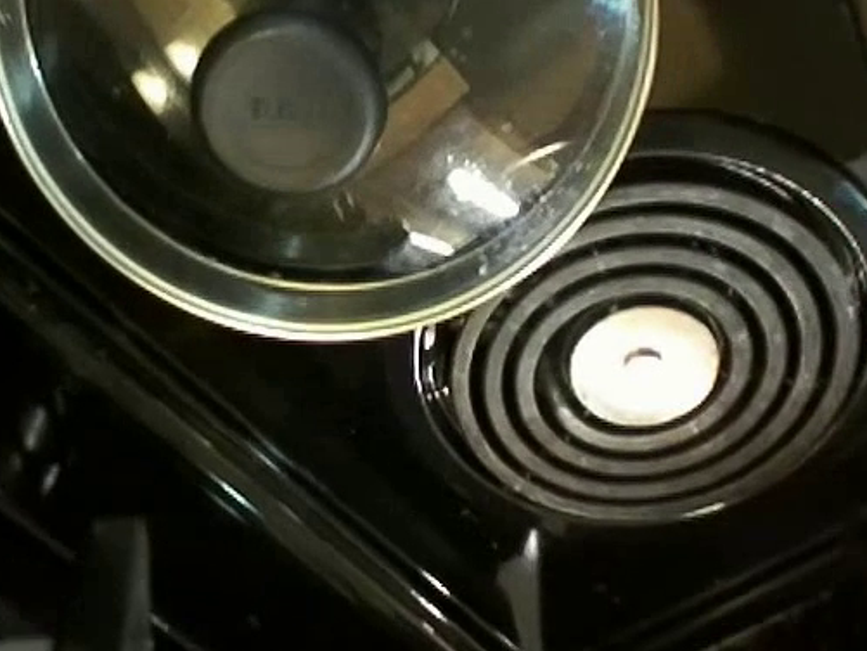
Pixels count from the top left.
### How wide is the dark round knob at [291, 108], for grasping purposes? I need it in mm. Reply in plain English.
The estimated width of the dark round knob at [291, 108] is 51 mm.

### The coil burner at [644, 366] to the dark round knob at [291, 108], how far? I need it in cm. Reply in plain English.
The estimated distance from the dark round knob at [291, 108] to the coil burner at [644, 366] is 18.9 cm.

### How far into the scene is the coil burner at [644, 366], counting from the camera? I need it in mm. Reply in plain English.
The camera is separated from the coil burner at [644, 366] by 463 mm.

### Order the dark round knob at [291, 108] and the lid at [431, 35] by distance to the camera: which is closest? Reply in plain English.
In this photo, of the dark round knob at [291, 108] and the lid at [431, 35], the one closer to the camera is the dark round knob.

